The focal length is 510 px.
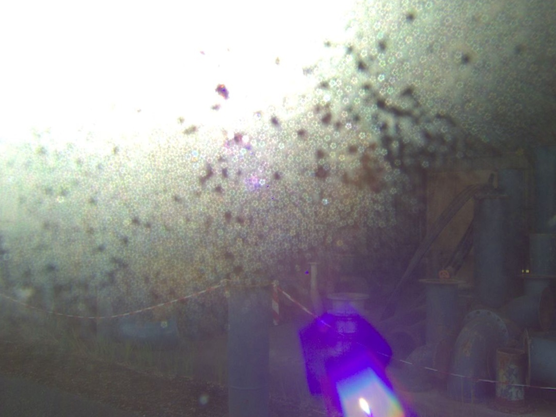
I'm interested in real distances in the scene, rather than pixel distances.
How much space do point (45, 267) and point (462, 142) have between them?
42.1 ft

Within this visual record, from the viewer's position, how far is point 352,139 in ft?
55.4

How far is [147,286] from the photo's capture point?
22.2 ft

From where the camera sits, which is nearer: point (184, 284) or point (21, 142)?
point (184, 284)

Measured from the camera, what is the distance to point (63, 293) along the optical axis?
29.8 feet

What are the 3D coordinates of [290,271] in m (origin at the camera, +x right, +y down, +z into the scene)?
(0.23, 1.13, 9.48)

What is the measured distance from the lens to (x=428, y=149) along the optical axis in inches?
691

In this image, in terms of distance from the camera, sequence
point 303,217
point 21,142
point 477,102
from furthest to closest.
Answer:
point 21,142, point 303,217, point 477,102

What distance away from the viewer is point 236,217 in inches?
652

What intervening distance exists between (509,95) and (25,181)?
1081cm

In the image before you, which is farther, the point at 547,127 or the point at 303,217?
the point at 303,217

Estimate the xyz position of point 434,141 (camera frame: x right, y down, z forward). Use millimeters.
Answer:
(5139, -2100, 16631)

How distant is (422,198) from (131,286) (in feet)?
44.9

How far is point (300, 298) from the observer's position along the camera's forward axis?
26.6 ft

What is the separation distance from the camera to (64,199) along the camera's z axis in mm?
12435

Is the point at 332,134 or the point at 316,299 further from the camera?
the point at 332,134

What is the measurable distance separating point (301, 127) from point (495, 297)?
10709 millimetres

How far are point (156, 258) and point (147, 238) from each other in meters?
0.64

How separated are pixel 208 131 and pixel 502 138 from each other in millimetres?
9393

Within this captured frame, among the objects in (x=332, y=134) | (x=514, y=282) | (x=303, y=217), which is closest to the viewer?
(x=514, y=282)

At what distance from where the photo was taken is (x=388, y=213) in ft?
62.7

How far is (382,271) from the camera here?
424 inches

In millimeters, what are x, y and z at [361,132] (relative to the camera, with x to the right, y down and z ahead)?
(2652, -2319, 16099)
